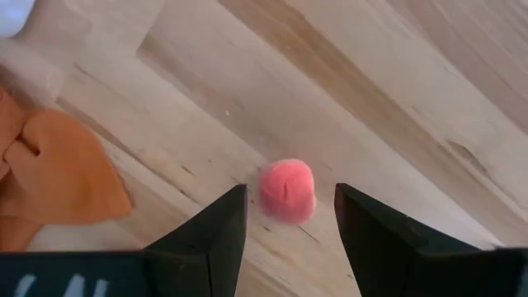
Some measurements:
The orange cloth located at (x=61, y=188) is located 118 millimetres from the end effector's fingertips.
